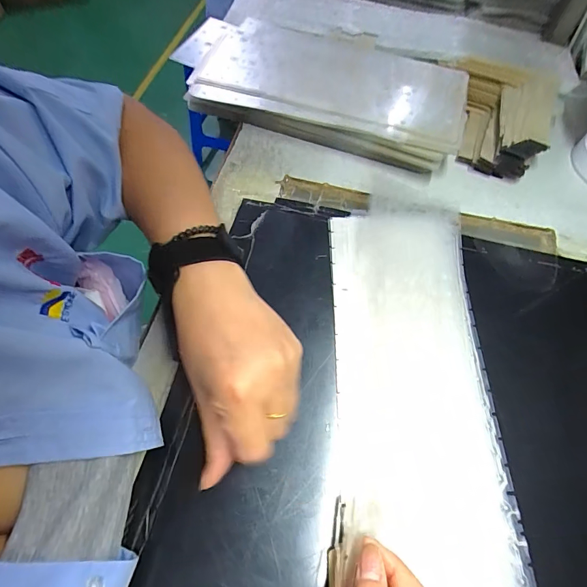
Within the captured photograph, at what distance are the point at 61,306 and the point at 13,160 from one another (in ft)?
0.281

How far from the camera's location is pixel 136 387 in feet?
0.808

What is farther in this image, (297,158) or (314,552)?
(297,158)

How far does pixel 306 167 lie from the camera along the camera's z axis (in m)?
0.426

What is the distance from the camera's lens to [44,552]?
0.619 feet

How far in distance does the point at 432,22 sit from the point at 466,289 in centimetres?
40.4

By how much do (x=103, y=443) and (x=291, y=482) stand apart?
135 mm

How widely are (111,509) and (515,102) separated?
0.548m

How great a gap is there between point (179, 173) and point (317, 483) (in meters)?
0.271

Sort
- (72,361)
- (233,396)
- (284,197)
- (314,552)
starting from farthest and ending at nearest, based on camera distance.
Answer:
(284,197) > (314,552) > (72,361) > (233,396)

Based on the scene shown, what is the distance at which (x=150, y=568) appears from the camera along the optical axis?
0.824 feet

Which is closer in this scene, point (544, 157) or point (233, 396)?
point (233, 396)

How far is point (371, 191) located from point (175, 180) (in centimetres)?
21.3

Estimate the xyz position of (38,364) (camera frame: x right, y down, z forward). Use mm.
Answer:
(-139, 39, 198)

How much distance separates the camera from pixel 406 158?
1.367ft

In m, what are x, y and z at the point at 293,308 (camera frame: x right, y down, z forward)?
(0.000, 0.014, 0.341)

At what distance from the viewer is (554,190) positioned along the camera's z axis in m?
0.418

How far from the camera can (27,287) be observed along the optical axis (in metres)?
0.201

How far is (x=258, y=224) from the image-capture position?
0.387 metres

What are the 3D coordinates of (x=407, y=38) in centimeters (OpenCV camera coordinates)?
(15.0, -33.5, 48.0)

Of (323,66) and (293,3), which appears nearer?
(323,66)

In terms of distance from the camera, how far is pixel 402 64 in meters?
0.437

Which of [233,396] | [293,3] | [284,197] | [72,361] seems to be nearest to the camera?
[233,396]
